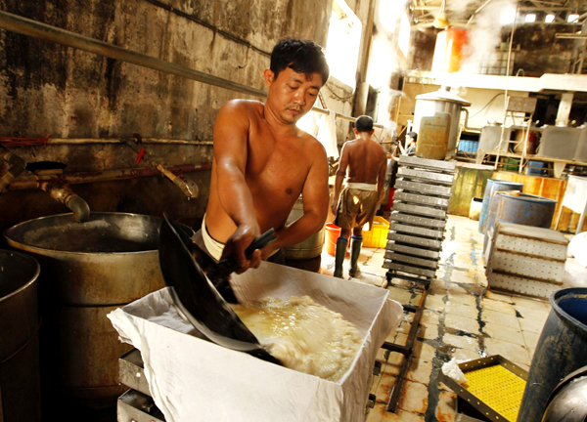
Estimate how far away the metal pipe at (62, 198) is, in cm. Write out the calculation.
Edge pixels: (44, 182), (87, 220)
True span ≈ 35.0 cm
Span in pixels = √((87 − 44)² + (220 − 182)²) = 57 px
Focal length ≈ 370 px
Depth = focal length × true span / span in pixels = 370 × 35.0 / 57 = 227.2 cm
